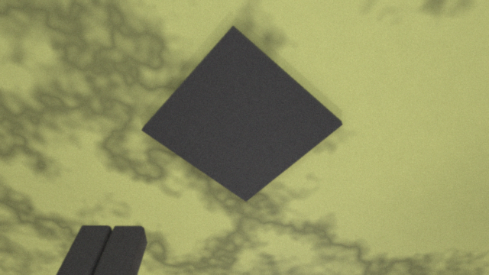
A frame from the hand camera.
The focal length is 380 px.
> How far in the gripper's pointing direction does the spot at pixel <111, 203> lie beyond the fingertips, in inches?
3.4 in
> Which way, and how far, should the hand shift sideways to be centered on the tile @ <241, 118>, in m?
right by 0.041 m
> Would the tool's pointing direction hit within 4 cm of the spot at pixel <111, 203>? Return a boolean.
false
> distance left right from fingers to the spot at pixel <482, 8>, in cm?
right by 14.6 cm
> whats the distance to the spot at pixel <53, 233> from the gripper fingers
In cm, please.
15.6 cm
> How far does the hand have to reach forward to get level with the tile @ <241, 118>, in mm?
80 mm
